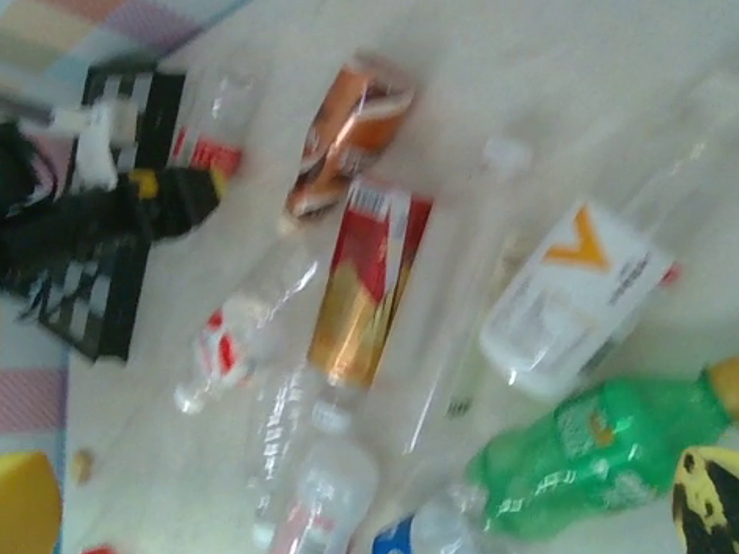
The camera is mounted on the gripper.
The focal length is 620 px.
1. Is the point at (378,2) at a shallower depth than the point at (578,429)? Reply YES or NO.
NO
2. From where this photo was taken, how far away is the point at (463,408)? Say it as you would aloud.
seventeen inches
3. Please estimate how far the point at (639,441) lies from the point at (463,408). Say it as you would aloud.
six inches
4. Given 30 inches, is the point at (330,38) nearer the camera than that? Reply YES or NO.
YES
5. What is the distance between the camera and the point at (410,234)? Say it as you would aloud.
sixteen inches
